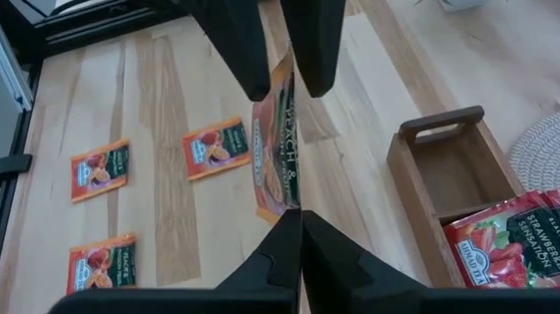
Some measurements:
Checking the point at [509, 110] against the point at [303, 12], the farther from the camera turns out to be the point at [509, 110].
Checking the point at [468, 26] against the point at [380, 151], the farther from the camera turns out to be the point at [468, 26].
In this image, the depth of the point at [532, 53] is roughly 378 millimetres.
